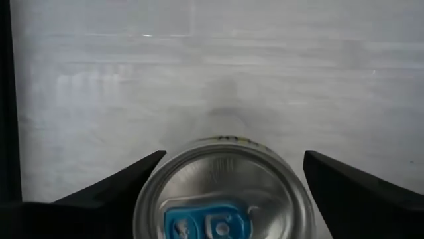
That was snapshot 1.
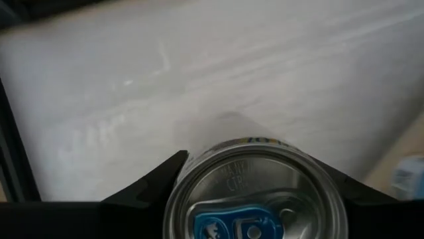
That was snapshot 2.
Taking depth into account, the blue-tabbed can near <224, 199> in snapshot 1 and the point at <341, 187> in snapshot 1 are 4 centimeters apart.
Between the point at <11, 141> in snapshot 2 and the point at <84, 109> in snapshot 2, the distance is 8 centimeters.
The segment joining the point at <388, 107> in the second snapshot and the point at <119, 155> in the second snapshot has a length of 32 centimeters.
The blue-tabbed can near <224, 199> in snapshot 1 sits 7 centimeters from the camera.
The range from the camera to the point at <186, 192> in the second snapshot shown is 7 centimeters.
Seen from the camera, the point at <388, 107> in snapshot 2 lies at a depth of 25 centimeters.
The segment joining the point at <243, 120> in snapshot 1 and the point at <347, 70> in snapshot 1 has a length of 10 centimeters.
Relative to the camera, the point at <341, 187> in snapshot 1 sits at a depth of 8 centimeters.
